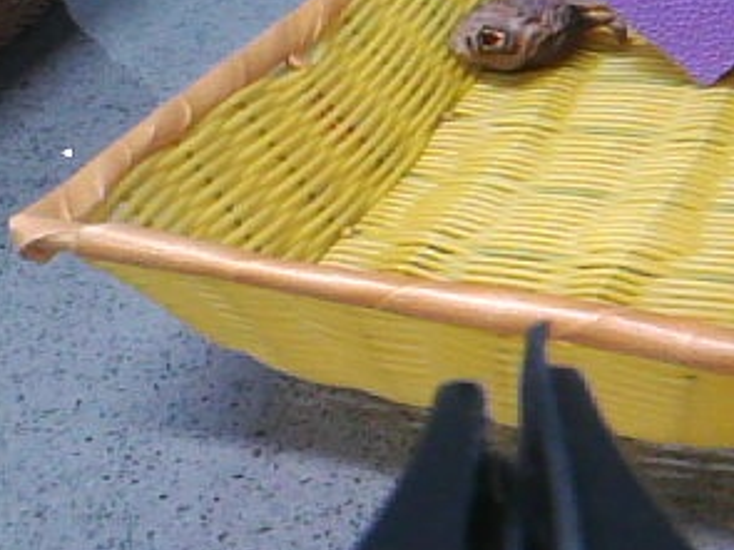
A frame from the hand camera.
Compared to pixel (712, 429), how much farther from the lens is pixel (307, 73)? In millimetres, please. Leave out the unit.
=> 140
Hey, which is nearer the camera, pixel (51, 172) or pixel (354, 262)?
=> pixel (354, 262)
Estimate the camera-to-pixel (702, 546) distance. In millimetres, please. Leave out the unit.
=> 319
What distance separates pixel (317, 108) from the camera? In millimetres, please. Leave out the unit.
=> 443
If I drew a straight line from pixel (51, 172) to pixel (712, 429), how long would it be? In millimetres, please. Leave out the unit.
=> 313
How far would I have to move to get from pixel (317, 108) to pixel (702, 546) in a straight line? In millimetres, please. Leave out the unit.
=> 207
